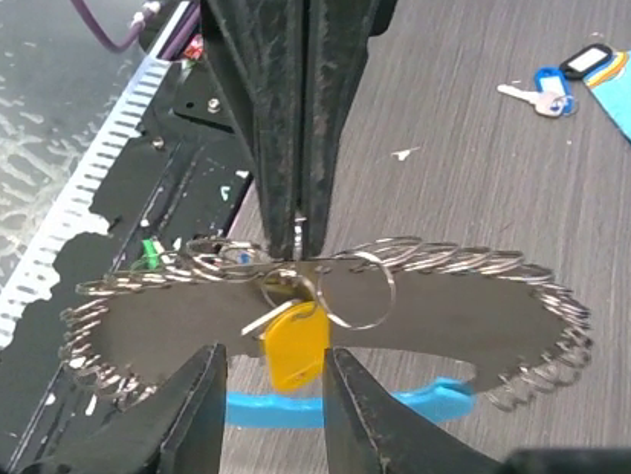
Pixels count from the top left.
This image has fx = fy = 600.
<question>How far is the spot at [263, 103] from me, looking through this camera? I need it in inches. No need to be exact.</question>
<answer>The distance from the camera to the spot at [263, 103] is 6 in.</answer>
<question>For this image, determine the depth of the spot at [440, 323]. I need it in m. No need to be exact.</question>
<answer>From the lens, the spot at [440, 323] is about 0.17 m away.</answer>
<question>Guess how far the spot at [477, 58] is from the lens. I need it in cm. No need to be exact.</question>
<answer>The estimated depth of the spot at [477, 58] from the camera is 52 cm.</answer>
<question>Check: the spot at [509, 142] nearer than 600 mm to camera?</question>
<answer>yes</answer>
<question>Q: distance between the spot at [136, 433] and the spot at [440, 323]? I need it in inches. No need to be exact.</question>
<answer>The distance from the spot at [136, 433] to the spot at [440, 323] is 4 in.</answer>
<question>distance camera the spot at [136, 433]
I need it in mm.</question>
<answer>Measured from the camera, the spot at [136, 433] is 86 mm away.</answer>
